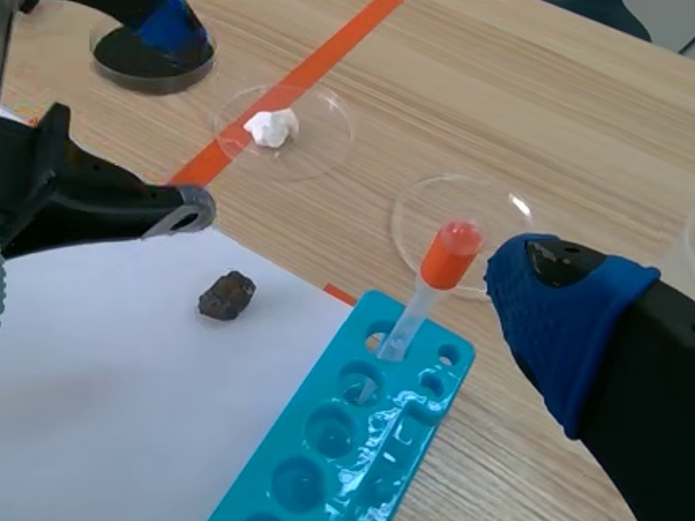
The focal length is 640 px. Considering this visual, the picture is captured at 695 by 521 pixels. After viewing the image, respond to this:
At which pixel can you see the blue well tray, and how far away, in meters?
(330, 489), 0.222 meters

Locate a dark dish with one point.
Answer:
(155, 52)

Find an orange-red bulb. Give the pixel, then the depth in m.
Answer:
[432, 278], 0.193 m

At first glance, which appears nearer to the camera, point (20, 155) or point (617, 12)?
point (20, 155)

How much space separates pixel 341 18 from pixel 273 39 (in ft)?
0.219

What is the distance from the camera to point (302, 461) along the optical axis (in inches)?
8.90

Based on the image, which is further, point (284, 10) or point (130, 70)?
point (284, 10)

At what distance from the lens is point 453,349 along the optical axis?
0.258 meters

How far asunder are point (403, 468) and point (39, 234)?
15.2 centimetres

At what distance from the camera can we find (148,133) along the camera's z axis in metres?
0.402

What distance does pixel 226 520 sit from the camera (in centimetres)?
21.3

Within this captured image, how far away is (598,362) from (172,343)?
0.255m

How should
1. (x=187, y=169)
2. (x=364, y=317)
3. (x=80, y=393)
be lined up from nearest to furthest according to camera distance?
(x=364, y=317) → (x=80, y=393) → (x=187, y=169)

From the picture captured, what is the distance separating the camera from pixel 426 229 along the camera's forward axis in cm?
38.9

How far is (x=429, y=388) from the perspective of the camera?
250 mm

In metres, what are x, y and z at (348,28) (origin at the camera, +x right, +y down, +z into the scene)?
(0.000, -0.188, 0.508)

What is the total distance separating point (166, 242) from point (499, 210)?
20.7 centimetres

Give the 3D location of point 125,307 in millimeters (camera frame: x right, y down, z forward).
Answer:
(-115, 24, 324)

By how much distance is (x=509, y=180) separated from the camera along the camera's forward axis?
0.428 m

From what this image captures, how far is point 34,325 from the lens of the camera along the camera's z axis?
0.309m
